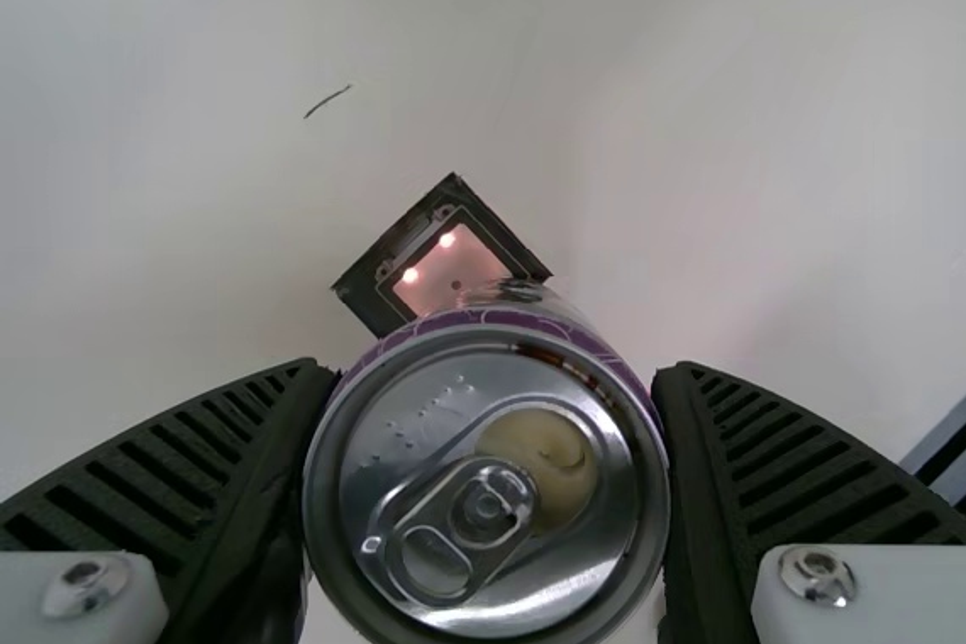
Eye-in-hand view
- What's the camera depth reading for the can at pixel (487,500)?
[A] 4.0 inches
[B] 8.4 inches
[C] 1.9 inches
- [A]
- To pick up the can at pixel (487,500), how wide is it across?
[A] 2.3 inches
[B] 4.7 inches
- [A]
